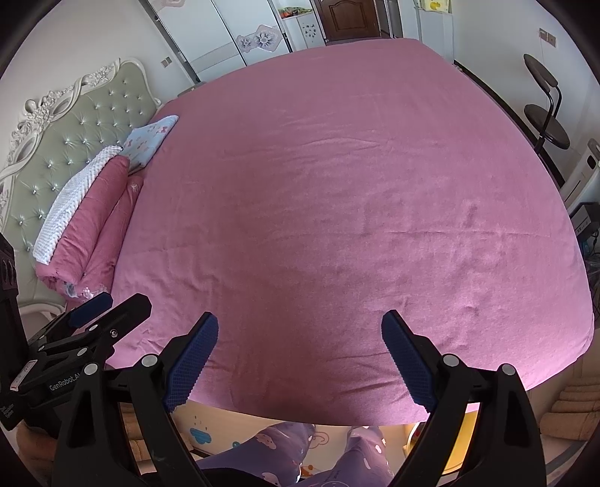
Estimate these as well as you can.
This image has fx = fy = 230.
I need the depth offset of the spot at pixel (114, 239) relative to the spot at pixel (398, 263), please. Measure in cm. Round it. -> 30
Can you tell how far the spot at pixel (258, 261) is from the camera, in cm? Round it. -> 53
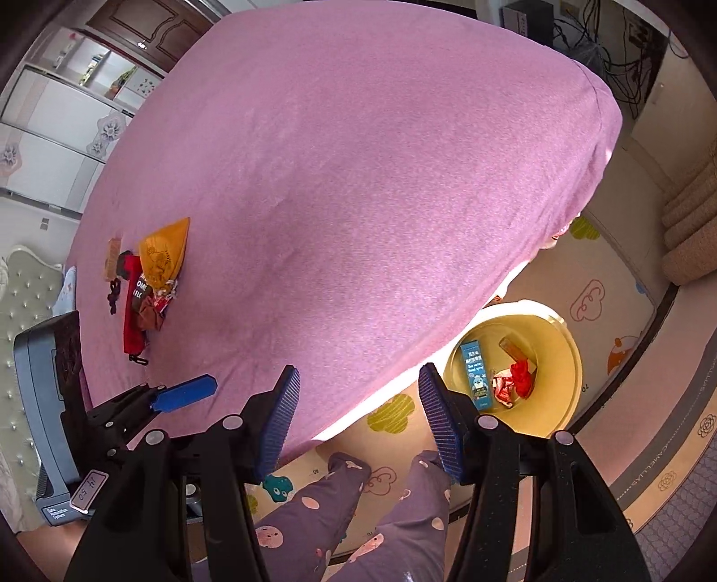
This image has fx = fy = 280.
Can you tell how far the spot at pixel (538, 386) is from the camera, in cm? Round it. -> 54
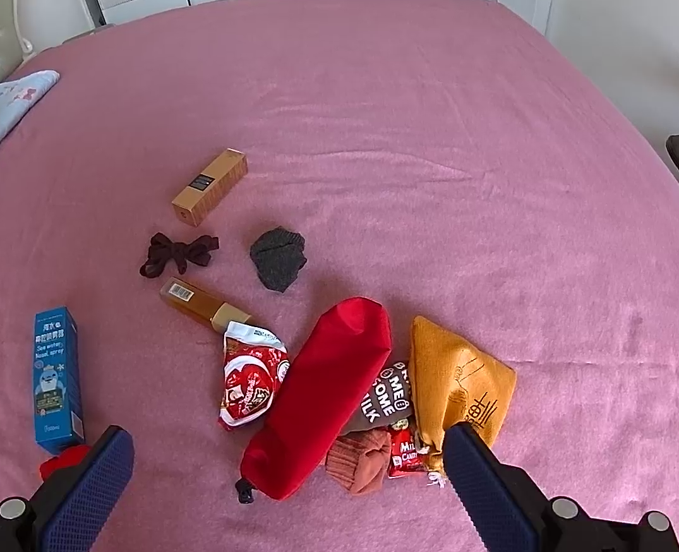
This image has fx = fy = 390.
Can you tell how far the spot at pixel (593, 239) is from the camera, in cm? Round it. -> 48
